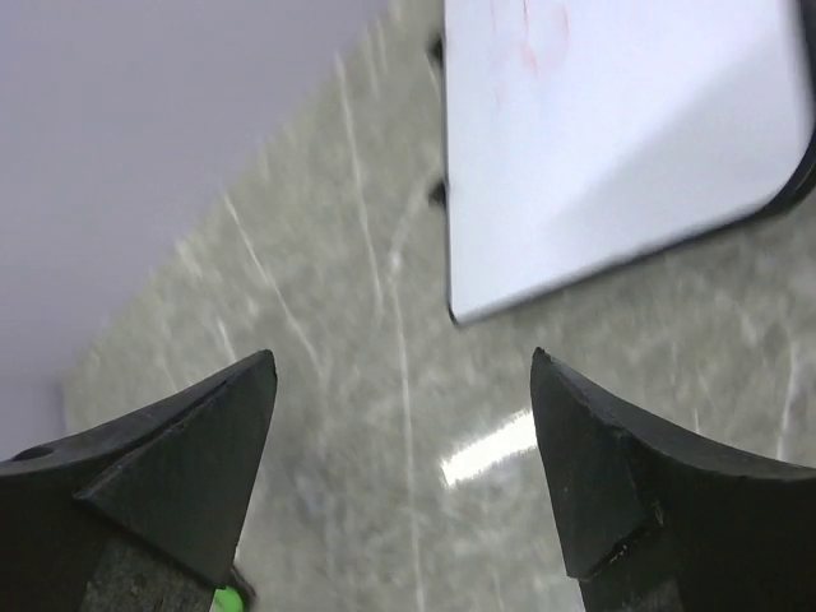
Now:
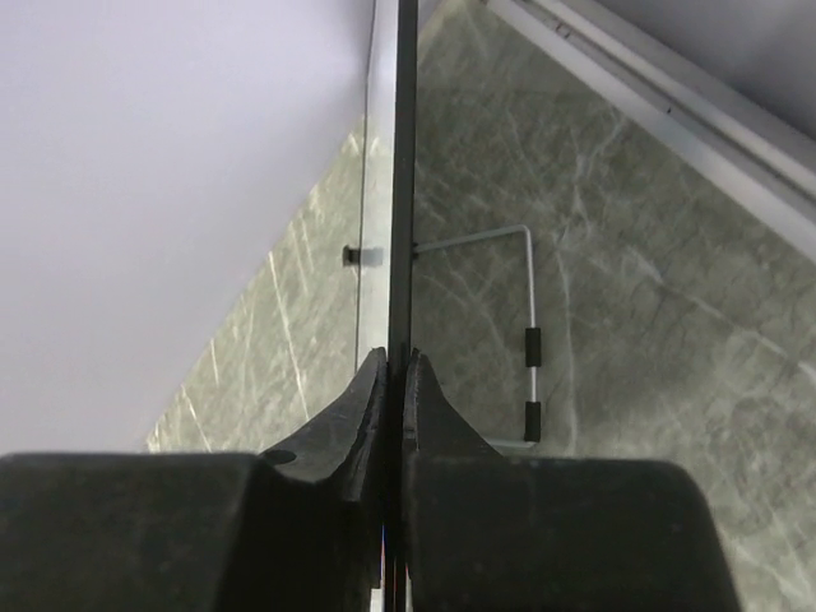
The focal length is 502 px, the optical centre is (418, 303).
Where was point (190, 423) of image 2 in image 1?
[229, 223]
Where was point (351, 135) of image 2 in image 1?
out of view
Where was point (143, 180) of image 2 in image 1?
out of view
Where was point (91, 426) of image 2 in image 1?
[131, 212]
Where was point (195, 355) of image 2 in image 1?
[243, 159]
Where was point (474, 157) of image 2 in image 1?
out of view
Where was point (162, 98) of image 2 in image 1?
out of view
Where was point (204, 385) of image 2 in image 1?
[249, 187]
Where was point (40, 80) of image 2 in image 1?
out of view
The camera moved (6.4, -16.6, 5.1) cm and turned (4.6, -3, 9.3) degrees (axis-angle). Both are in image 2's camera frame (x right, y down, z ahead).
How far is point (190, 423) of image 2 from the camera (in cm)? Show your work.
Match in image 1: (229, 223)
Lens distortion: small
Corrected for the turn = (229, 223) rotated by (-4.6, 3, -9.3) degrees = (253, 293)
Shift in y = 293 - 423 = -130 px
Pixels from centre = 293 - 303 = -10 px
Depth = (focal length * move down - pixels from centre * move ahead) / shift = (502 * (-16.6) - (-10) * 5.1) / (-130) = (-8333.2 - (-51)) / (-130) = -8282.2 / (-130) = 63.7 cm
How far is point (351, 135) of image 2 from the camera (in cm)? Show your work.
Match in image 1: out of view, so can't triangulate
Depth by eye: about 49.4 cm
